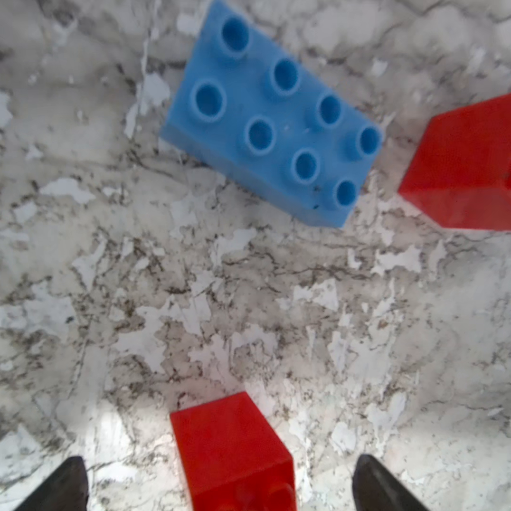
(1) How far would the fingers have to move in a straight line to touch the small red square brick at column 235, row 470, in inches? Answer in JSON.
Solution: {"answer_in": 0.3}
